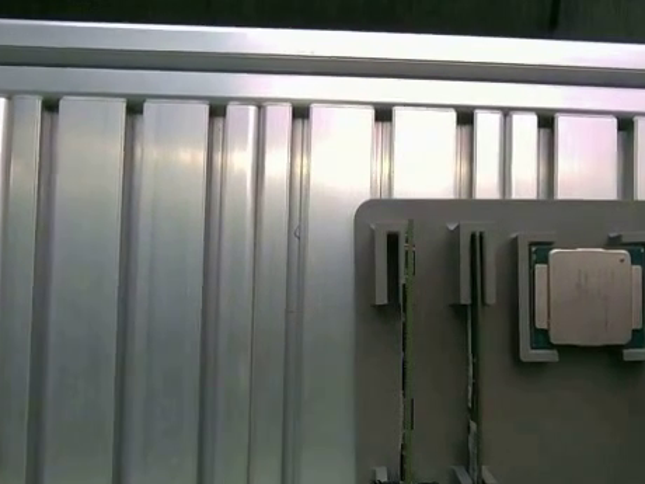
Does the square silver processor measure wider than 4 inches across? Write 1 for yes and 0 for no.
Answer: 0
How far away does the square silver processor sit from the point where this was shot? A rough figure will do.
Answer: 10 inches
